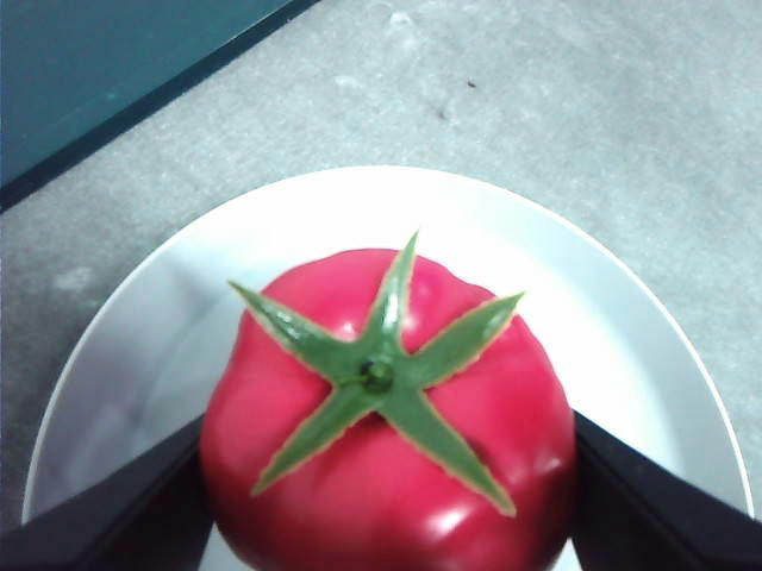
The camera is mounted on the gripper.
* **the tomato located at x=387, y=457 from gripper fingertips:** 3 centimeters
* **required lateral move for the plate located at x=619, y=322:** Right
